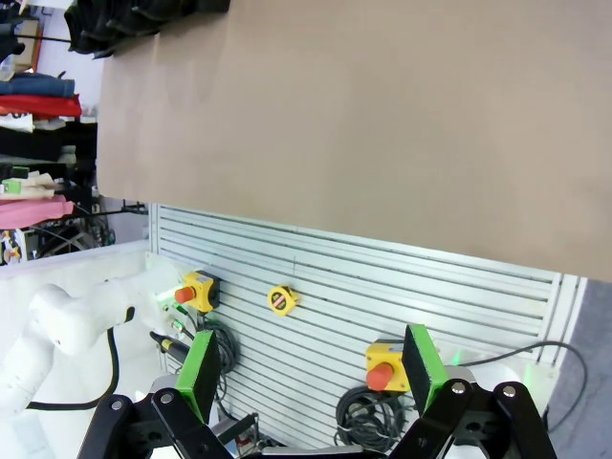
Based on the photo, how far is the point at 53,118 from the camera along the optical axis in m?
1.36

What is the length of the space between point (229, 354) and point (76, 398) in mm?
1491

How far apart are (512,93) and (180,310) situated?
84.6 cm

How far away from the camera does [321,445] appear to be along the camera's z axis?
739mm

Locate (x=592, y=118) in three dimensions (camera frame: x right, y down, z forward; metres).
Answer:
(0.321, -0.135, 0.276)

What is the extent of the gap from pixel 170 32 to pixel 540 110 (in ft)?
2.28

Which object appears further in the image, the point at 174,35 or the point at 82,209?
the point at 82,209

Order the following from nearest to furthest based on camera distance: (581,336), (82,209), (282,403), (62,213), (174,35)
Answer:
(581,336)
(174,35)
(282,403)
(62,213)
(82,209)

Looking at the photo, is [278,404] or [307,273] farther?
[278,404]

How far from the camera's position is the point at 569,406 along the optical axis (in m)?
0.42

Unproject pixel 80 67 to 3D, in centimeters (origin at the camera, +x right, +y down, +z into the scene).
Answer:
(-253.0, -192.3, 299.0)

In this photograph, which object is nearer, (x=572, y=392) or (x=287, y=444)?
(x=572, y=392)

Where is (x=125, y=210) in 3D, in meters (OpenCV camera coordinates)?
(-1.238, -0.189, 2.172)

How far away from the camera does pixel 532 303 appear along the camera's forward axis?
460mm

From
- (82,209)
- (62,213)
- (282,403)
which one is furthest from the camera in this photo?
(82,209)

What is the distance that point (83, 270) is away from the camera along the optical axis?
5.265 ft

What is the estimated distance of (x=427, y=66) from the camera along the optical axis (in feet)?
1.22

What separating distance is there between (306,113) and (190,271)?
1.884ft

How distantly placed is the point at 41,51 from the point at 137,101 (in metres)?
6.03

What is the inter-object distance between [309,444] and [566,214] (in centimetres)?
75.8

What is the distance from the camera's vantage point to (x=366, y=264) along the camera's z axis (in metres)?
0.61

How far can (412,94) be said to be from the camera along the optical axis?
390mm

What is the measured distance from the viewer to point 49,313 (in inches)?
23.15
